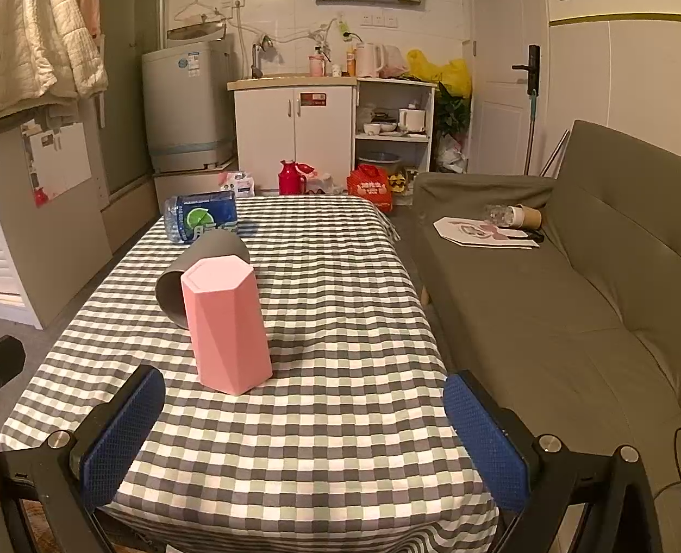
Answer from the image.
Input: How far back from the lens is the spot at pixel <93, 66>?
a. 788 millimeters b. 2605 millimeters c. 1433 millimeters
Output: a
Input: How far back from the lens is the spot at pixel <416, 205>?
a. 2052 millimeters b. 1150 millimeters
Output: b
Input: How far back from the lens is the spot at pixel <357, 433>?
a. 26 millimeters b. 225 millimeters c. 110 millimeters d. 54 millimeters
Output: b
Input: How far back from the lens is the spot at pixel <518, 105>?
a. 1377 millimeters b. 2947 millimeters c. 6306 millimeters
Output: a
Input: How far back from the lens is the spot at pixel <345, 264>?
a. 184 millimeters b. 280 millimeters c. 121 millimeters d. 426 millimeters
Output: d
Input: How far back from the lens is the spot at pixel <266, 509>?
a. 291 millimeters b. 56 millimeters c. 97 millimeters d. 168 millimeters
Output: d
